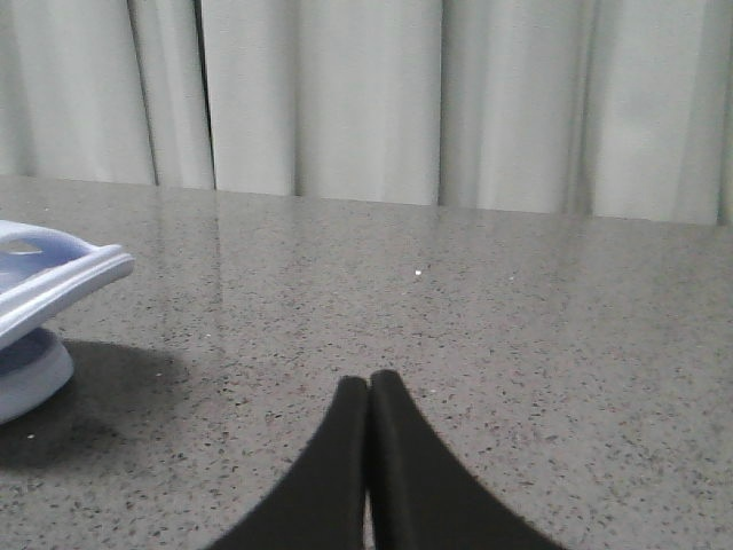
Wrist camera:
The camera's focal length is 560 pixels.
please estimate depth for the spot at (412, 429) Roughly 3.5 in from the viewpoint.
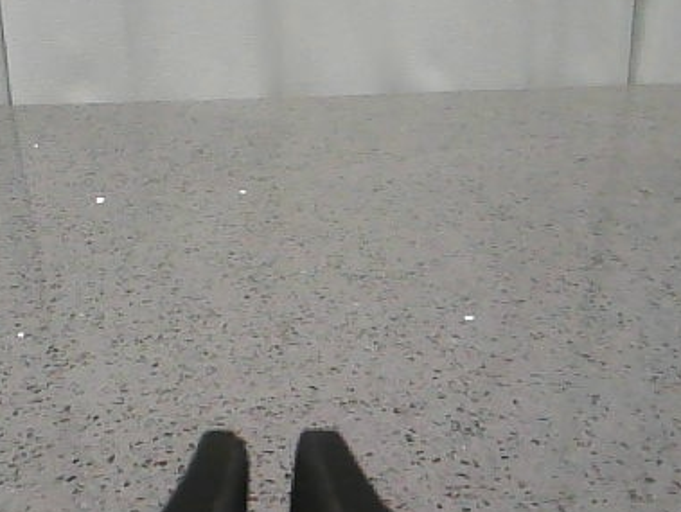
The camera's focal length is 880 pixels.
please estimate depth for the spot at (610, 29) Roughly 24.9 in from the viewpoint.
